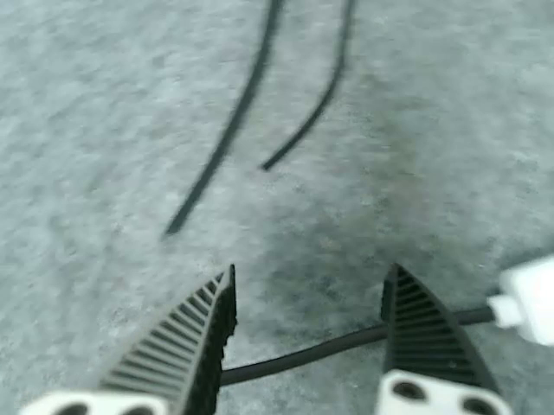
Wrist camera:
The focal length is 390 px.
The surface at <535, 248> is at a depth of 15 cm.
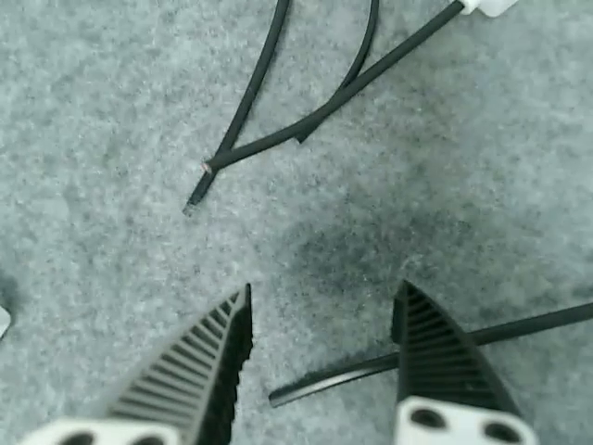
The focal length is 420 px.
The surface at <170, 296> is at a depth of 16 cm.
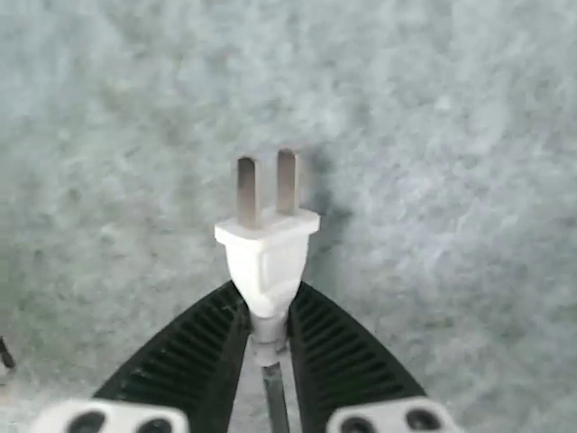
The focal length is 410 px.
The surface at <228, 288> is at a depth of 11 cm.
